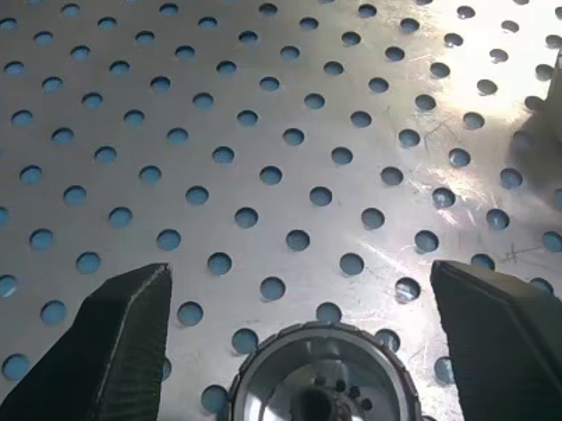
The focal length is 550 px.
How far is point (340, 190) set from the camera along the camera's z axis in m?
0.156

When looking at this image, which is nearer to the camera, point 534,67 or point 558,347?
point 558,347

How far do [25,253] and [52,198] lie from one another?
0.018 meters

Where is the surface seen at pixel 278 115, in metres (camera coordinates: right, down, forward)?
(-0.001, -0.029, 0.169)

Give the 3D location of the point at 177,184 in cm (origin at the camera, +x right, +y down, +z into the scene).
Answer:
(-2.9, -0.7, 15.4)

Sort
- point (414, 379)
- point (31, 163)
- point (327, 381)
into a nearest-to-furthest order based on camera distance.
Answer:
point (327, 381)
point (414, 379)
point (31, 163)

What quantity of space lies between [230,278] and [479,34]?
0.123 meters

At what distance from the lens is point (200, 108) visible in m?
0.170

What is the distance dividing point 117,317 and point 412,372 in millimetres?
81

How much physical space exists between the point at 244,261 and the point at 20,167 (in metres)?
0.073

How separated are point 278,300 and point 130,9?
119 mm

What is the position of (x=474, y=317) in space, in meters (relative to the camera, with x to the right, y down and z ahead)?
(0.032, 0.018, 0.093)

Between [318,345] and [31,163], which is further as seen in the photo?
[31,163]

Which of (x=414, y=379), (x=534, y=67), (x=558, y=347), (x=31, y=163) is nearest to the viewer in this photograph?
(x=558, y=347)

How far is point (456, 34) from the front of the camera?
0.192 meters

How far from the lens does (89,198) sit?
0.150 m

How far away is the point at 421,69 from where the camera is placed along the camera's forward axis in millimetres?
182

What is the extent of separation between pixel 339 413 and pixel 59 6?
0.168 meters

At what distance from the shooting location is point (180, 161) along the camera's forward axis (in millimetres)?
158

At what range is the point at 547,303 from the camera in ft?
0.260

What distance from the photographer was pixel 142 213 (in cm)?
14.9

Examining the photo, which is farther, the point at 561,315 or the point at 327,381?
the point at 327,381

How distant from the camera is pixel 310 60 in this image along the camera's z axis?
181 millimetres
